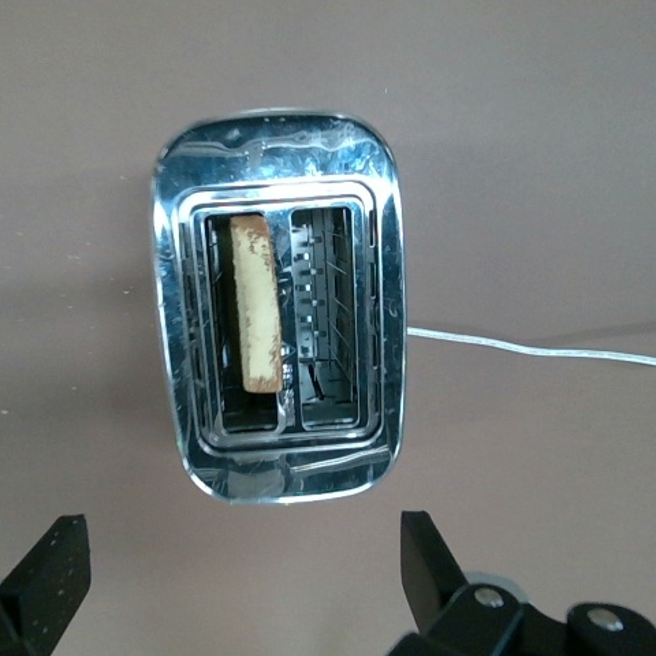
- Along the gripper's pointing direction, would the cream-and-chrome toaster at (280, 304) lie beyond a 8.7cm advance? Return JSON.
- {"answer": true}
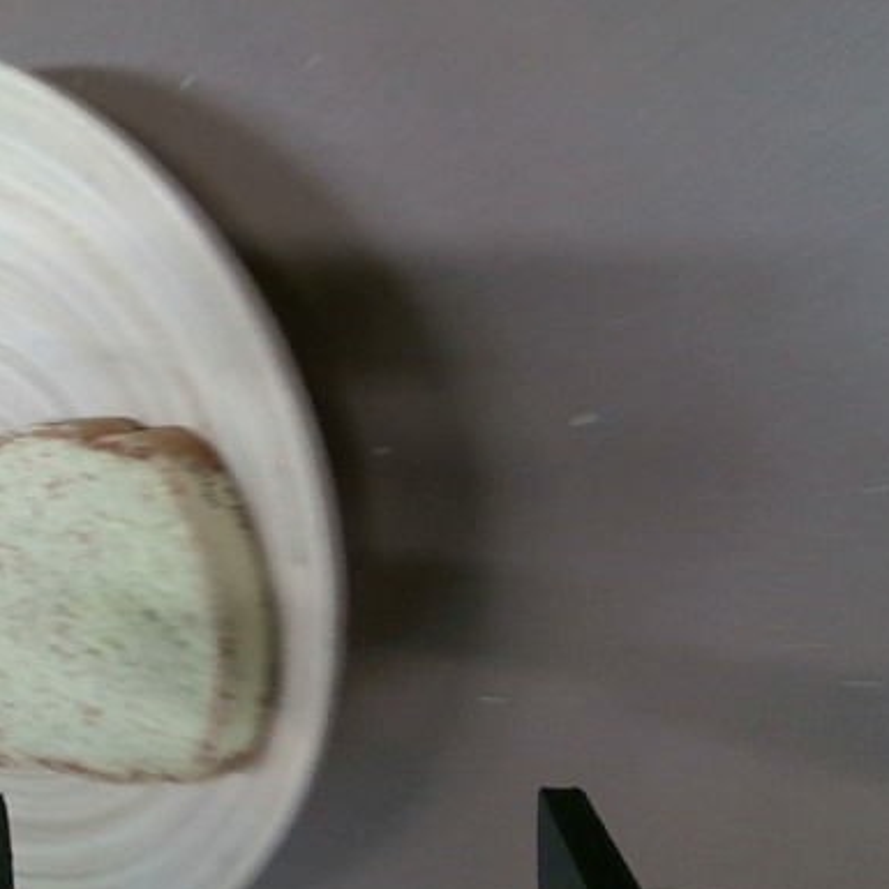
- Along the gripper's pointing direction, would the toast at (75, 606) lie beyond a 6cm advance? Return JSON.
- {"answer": true}
